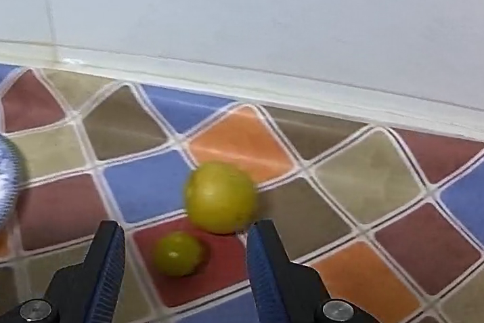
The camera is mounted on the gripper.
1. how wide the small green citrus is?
Approximately 3.4 cm.
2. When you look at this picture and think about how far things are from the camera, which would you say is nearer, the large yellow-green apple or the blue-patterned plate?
The large yellow-green apple.
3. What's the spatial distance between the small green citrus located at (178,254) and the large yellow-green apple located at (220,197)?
Approximately 4.5 cm.
